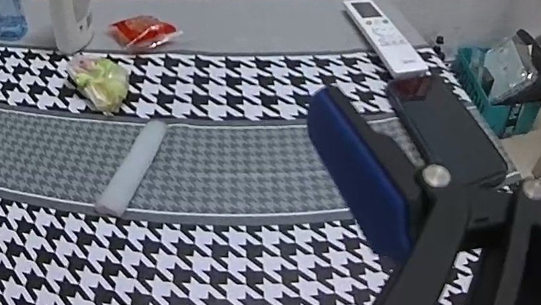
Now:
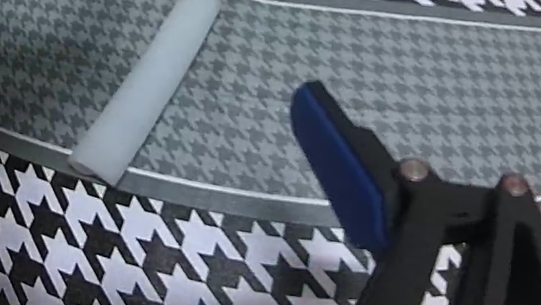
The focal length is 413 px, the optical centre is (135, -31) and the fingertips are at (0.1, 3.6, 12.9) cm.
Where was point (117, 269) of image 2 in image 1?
[128, 255]
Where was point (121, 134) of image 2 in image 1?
[121, 193]
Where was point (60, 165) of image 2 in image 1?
[88, 211]
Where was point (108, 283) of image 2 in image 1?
[125, 262]
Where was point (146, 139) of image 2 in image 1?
[134, 195]
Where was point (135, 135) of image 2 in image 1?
[128, 193]
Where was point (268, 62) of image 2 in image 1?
[195, 156]
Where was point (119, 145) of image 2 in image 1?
[121, 198]
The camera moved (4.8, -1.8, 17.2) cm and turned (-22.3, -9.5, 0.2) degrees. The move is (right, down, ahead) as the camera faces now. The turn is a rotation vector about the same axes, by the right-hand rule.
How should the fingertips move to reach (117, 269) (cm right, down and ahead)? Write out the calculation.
Match in image 1: (128, 255)
Lens distortion: too large to triangulate
Depth by eye: about 12.6 cm
Right of the camera: about -0.7 cm
Down from the camera: about 11.4 cm
From the fingertips = (right, down, depth) - fingertips = (-0.7, 11.4, 12.6) - (0.1, 3.6, 12.9) = (-0.8, 7.8, -0.3) cm
Between the fingers? no
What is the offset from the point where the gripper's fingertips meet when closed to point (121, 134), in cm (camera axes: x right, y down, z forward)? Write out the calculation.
Match in image 1: (121, 193)
Lens distortion: too large to triangulate
Depth by eye: about 16.2 cm
Right of the camera: about -0.6 cm
Down from the camera: about 6.9 cm
From the fingertips = (right, down, depth) - fingertips = (-0.6, 6.9, 16.2) - (0.1, 3.6, 12.9) = (-0.7, 3.3, 3.3) cm
Between the fingers? no
